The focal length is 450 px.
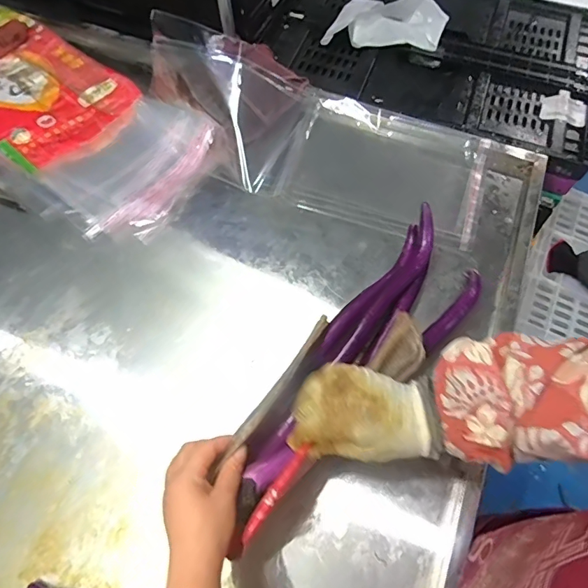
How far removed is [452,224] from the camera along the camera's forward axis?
631 mm

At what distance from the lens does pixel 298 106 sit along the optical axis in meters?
0.705

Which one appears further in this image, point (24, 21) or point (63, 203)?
point (24, 21)

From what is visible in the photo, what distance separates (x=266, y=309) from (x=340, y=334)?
0.411ft

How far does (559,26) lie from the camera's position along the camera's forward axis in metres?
0.802

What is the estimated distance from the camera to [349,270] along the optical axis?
0.602 meters

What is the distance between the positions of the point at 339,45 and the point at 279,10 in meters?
0.133

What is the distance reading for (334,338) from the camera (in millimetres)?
509

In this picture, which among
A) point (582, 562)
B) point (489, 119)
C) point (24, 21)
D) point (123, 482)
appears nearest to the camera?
point (582, 562)

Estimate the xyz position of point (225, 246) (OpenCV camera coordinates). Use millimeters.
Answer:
(-95, -67, 627)

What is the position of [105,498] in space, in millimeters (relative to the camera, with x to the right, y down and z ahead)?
(-202, 220, 507)

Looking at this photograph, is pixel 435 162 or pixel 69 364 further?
pixel 435 162

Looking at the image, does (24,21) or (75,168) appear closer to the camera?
(75,168)

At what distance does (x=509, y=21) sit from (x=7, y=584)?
112.4 centimetres

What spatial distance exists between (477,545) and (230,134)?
61.4 centimetres

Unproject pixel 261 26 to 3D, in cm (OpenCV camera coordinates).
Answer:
(-5.8, -47.7, 77.9)

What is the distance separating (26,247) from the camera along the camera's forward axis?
2.107 feet

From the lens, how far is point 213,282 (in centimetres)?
61.0

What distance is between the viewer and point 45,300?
60.3 cm

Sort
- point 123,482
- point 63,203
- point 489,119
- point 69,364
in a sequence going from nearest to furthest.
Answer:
point 123,482 → point 69,364 → point 63,203 → point 489,119

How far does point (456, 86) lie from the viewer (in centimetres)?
75.6

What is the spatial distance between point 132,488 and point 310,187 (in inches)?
17.78

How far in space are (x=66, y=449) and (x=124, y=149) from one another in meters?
0.426
